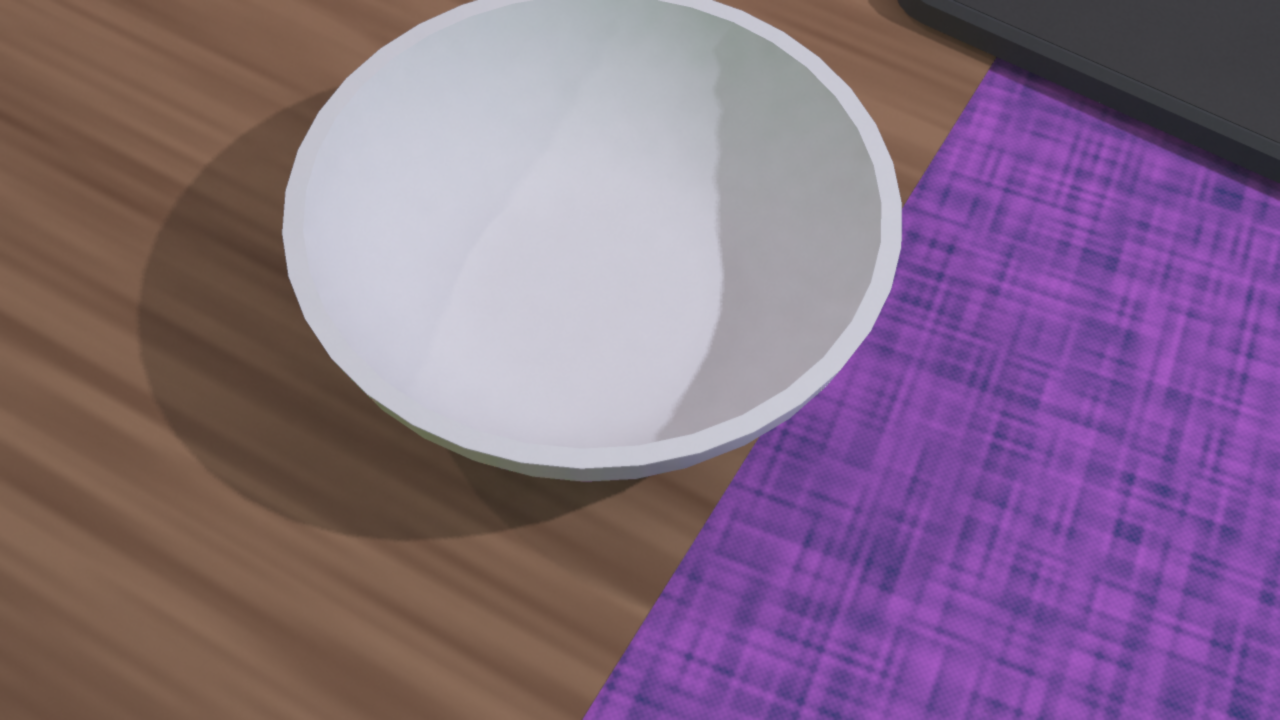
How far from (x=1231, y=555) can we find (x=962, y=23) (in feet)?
0.36

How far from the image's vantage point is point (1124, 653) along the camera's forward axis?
0.696 feet

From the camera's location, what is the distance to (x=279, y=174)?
258 millimetres

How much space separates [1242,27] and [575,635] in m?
0.17

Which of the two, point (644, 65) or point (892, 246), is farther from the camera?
point (644, 65)

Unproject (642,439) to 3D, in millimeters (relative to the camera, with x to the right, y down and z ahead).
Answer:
(0, 12, 220)

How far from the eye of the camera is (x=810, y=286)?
0.23 m

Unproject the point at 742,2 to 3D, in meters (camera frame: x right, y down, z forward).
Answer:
(0.020, -0.069, 0.282)

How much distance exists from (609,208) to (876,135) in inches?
1.92

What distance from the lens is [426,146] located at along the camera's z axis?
24.3 centimetres

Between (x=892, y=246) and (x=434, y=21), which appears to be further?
(x=434, y=21)

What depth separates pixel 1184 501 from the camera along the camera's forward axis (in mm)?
226

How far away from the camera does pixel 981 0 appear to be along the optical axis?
0.27 meters

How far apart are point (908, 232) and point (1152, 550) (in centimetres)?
6.8

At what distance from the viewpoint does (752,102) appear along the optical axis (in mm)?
244

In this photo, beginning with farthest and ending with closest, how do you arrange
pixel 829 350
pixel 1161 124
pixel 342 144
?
pixel 1161 124
pixel 342 144
pixel 829 350

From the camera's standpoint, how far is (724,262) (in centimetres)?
24.3
